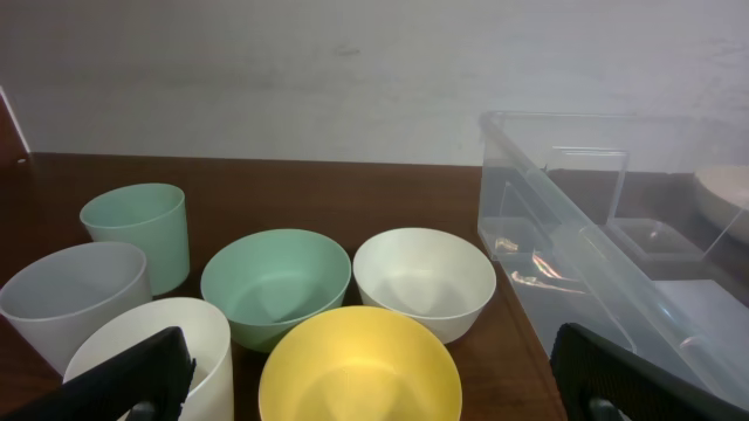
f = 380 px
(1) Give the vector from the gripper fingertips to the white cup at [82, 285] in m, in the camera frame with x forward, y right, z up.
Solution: [0.179, -0.213, -0.021]
